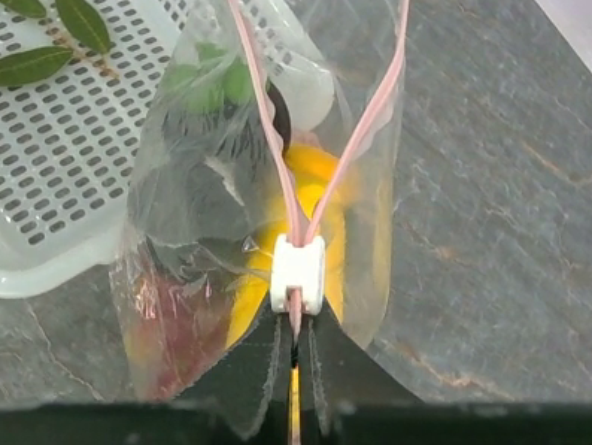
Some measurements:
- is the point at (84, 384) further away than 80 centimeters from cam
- No
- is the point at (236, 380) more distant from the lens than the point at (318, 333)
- No
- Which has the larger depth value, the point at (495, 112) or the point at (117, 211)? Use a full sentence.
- Of the pair the point at (495, 112) and the point at (117, 211), the one farther out is the point at (495, 112).
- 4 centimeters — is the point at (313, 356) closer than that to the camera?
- No
